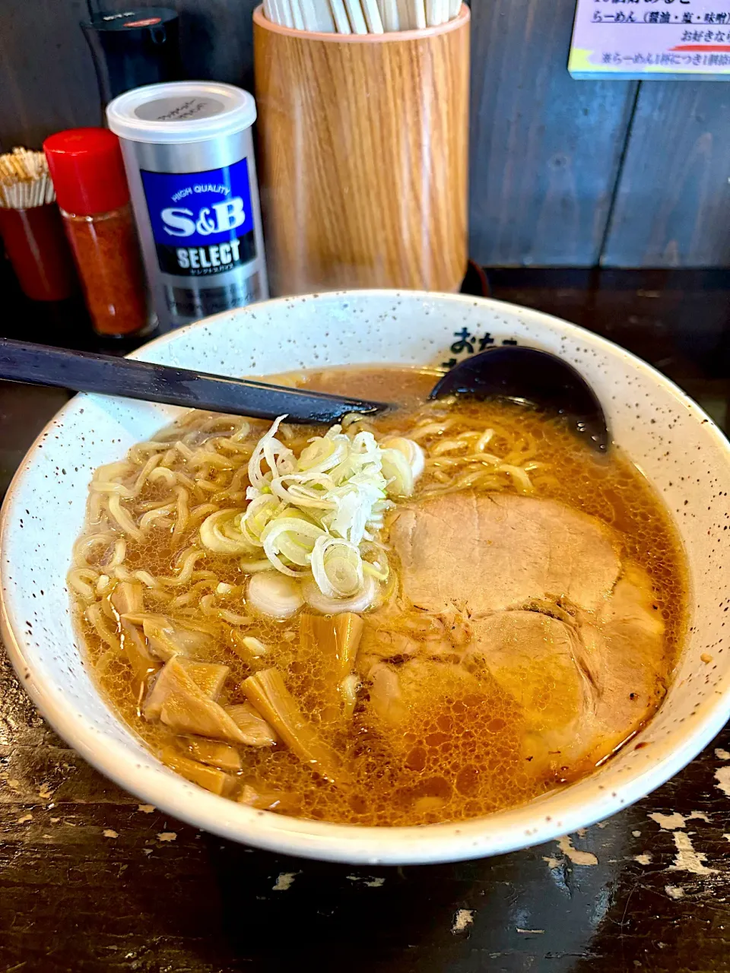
If I'm looking through this camera, how far away is the black plastic spoon at x=531, y=388 (centimetres)? Answer: The depth is 35.1 cm.
Report the depth value at the metal shaker cap at x=180, y=112. In centimetres, please. Answer: It's roughly 34.3 cm from the lens.
Between the s&b spice shaker at x=193, y=194 and the sliced chashu pork at x=537, y=648, which is further from where the shot was taken? Answer: I'd go with the s&b spice shaker.
What depth does the camera see the red pepper flakes bottle at x=99, y=228 at (centimetres)? Answer: The camera is 36.2 cm from the red pepper flakes bottle at x=99, y=228.
Judging by depth only, is pixel x=241, y=771 nearer to the viewer than pixel x=110, y=454? Reply YES or NO. Answer: YES
